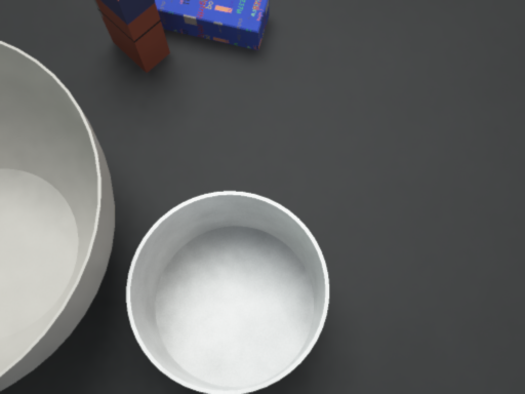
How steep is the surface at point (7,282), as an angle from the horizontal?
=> 0°.
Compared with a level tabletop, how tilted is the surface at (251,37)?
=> 90°.
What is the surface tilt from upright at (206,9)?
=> 90°.
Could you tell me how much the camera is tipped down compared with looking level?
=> 72°.
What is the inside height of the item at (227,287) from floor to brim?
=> 0.064 m.
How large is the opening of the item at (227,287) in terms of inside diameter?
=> 0.099 m.
